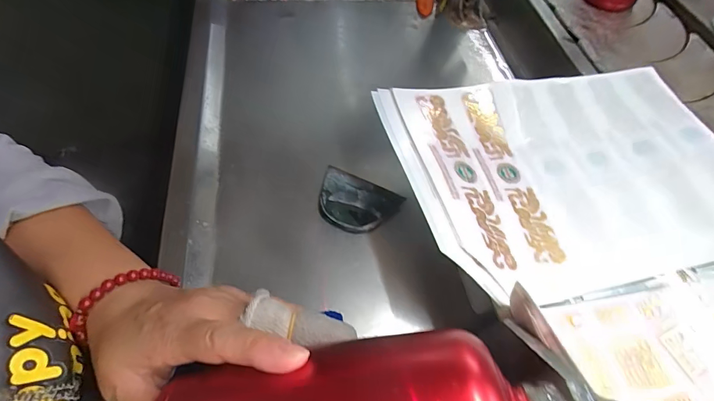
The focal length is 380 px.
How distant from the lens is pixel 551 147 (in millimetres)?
359

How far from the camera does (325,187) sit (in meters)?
0.370

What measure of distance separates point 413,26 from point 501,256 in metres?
0.429

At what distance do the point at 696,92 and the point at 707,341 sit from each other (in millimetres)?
358

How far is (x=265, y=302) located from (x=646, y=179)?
0.353 meters

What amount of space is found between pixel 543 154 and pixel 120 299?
36.2cm

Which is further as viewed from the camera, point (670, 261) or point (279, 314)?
point (670, 261)

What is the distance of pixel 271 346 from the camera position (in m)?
0.174

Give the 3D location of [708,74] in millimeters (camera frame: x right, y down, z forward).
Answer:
(461, -166, 494)

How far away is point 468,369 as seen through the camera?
17.0 cm

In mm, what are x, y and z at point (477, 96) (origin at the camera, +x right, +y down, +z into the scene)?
(115, -100, 360)

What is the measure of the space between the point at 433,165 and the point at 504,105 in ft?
0.377

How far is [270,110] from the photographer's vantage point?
684mm

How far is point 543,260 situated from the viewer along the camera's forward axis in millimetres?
298

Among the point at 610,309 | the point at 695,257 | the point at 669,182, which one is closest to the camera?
the point at 610,309

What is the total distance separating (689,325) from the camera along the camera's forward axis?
275 mm

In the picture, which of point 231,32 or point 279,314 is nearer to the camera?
point 279,314

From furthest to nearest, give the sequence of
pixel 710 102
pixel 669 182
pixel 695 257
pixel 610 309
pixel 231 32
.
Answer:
pixel 231 32 → pixel 710 102 → pixel 669 182 → pixel 695 257 → pixel 610 309

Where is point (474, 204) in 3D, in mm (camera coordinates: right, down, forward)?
(92, 3, 297)

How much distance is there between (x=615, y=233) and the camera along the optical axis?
0.317m

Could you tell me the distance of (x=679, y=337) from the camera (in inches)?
10.63

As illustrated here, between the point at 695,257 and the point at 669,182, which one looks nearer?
the point at 695,257

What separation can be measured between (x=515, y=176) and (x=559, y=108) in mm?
100
